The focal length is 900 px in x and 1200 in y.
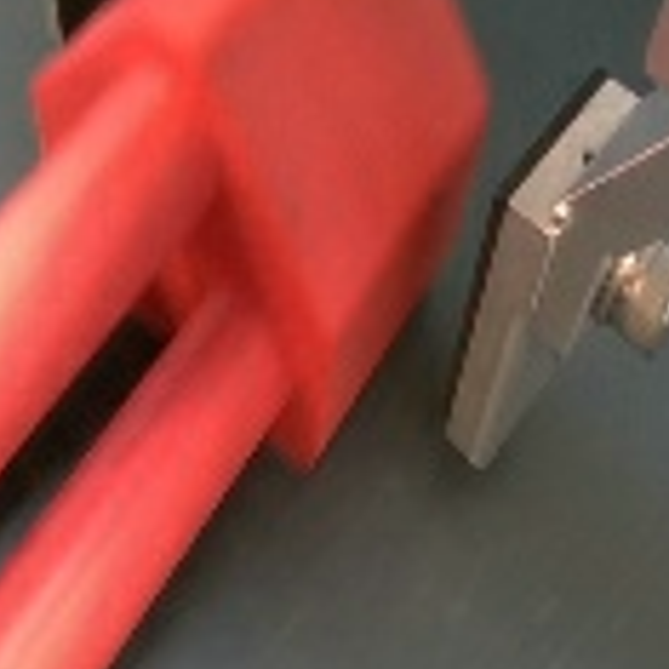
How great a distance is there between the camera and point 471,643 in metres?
0.126

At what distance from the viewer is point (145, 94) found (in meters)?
0.100

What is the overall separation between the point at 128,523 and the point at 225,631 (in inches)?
0.87

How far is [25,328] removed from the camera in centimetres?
9.1

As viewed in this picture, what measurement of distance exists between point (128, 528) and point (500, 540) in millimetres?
57

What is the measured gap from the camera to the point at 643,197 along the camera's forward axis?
10.4cm

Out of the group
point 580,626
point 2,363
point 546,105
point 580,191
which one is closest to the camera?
point 2,363

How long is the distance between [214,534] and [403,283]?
38 mm

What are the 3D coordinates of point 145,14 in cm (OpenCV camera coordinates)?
(-2.2, -2.7, 10.0)

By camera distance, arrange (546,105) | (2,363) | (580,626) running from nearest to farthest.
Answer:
(2,363)
(580,626)
(546,105)

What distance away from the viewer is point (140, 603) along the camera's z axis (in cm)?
10.6

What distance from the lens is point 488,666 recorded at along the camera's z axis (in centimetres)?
12.5

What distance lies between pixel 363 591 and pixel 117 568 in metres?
0.038

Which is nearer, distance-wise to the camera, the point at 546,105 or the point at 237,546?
the point at 237,546

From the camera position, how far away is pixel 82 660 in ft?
0.328

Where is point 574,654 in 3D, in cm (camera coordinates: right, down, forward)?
(3.3, 3.3, 12.8)

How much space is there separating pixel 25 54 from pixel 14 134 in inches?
0.65

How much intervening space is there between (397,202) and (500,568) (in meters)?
0.043

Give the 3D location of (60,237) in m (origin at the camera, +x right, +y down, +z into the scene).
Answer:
(-0.029, -0.008, 0.093)

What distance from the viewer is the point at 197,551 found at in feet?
0.407

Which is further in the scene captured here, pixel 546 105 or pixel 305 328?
pixel 546 105

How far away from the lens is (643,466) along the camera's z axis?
0.476ft

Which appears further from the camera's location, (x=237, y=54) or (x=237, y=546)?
(x=237, y=546)
